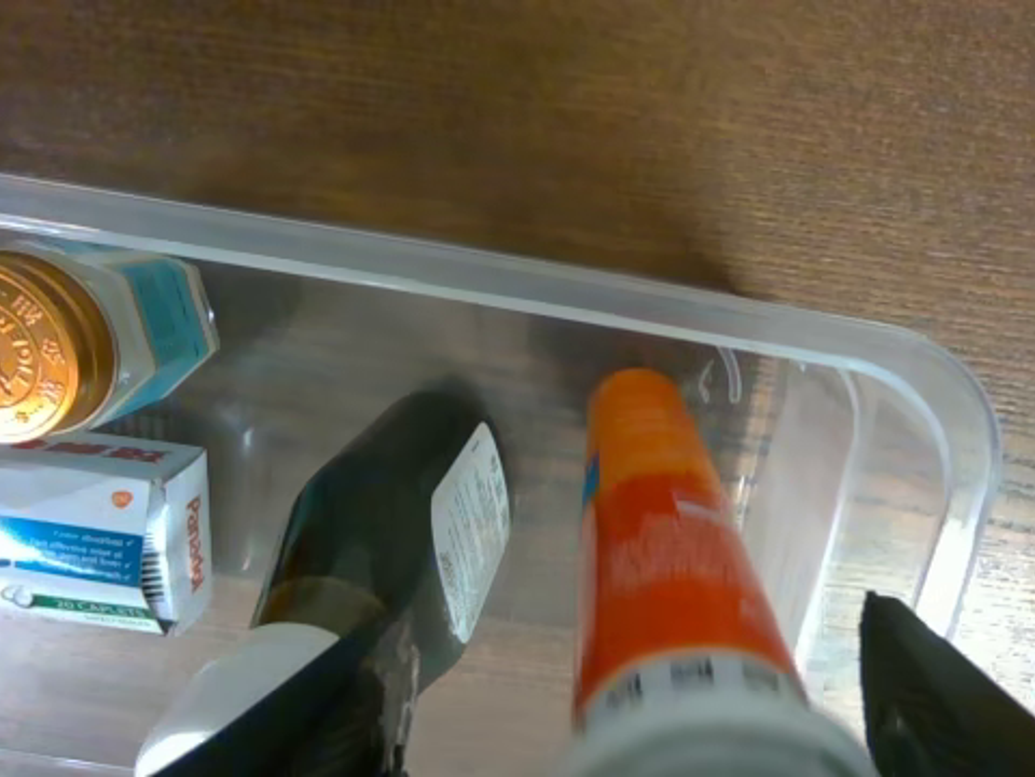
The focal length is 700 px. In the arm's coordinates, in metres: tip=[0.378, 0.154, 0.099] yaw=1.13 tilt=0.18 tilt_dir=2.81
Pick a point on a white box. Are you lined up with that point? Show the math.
White box: pixel (67, 529)
Where the gripper would land: (619, 415)
Gap right in the image ≈ -0.138 m
Gap up in the image ≈ -0.022 m
Image right, in the arm's axes = (cos(yaw), sin(yaw)) = (cos(1.13), sin(1.13)) = (0.427, 0.904)
Image up, in the arm's axes = (-sin(yaw), cos(yaw)) = (-0.904, 0.427)
Move = gap right × image right + gap up × image up = -0.138 × (0.427, 0.904) + (-0.022) × (-0.904, 0.427) = (-0.039, -0.134) m
Goal = tip + move = (0.378, 0.154) + (-0.039, -0.134) = (0.339, 0.020) m
Distance to move = √((-0.039)² + (-0.134)²) = 0.140 m
Lined up (within 0.02 m)? 0.140 ≥ 0.02, so no
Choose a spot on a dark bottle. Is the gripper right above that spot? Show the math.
Dark bottle: pixel (393, 538)
Where the gripper would land: (619, 415)
Gap right in the image ≈ -0.042 m
Gap up in the image ≈ -0.004 m
Image right, in the arm's axes = (cos(yaw), sin(yaw)) = (cos(1.13), sin(1.13)) = (0.427, 0.904)
Image up, in the arm's axes = (-sin(yaw), cos(yaw)) = (-0.904, 0.427)
Move = gap right × image right + gap up × image up = -0.042 × (0.427, 0.904) + (-0.004) × (-0.904, 0.427) = (-0.014, -0.040) m
Goal = tip + move = (0.378, 0.154) + (-0.014, -0.040) = (0.364, 0.114) m
Distance to move = √((-0.014)² + (-0.040)²) = 0.042 m
Lined up (within 0.02 m)? 0.042 ≥ 0.02, so no
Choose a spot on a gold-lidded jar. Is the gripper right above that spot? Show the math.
Gold-lidded jar: pixel (16, 344)
Where the gripper would land: (619, 415)
Gap right in the image ≈ -0.122 m
Gap up in the image ≈ 0.030 m
Image right, in the arm's axes = (cos(yaw), sin(yaw)) = (cos(1.13), sin(1.13)) = (0.427, 0.904)
Image up, in the arm's axes = (-sin(yaw), cos(yaw)) = (-0.904, 0.427)
Move = gap right × image right + gap up × image up = -0.122 × (0.427, 0.904) + 0.030 × (-0.904, 0.427) = (-0.079, -0.097) m
Goal = tip + move = (0.378, 0.154) + (-0.079, -0.097) = (0.299, 0.057) m
Distance to move = √((-0.079)² + (-0.097)²) = 0.125 m
Lined up (within 0.02 m)? 0.125 ≥ 0.02, so no
